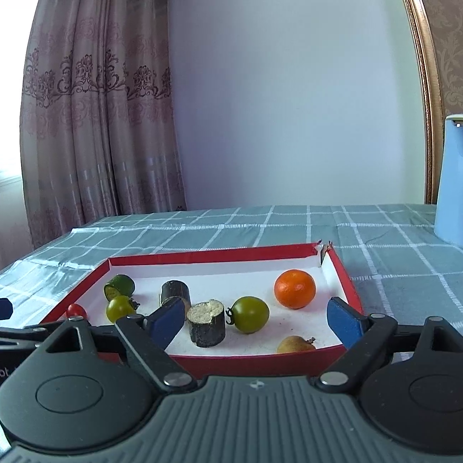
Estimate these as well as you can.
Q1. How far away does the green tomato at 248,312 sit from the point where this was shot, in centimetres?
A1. 23 centimetres

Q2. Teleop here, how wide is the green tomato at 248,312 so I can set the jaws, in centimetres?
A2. 3 centimetres

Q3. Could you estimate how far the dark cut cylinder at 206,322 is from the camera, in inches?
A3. 9 inches

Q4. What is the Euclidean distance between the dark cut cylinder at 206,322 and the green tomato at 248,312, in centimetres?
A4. 4 centimetres

